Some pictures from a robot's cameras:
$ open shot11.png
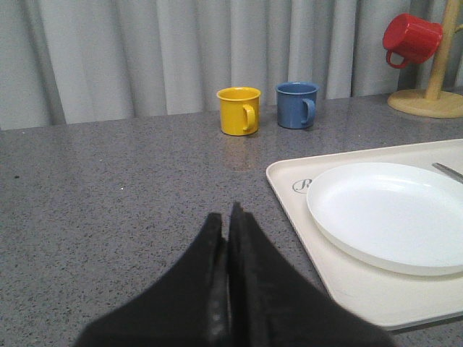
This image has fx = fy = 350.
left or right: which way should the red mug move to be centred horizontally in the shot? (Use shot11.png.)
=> left
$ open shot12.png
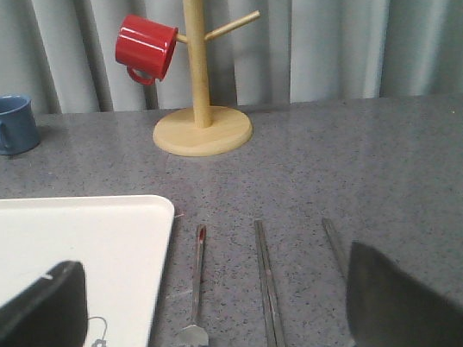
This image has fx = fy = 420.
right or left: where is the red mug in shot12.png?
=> left
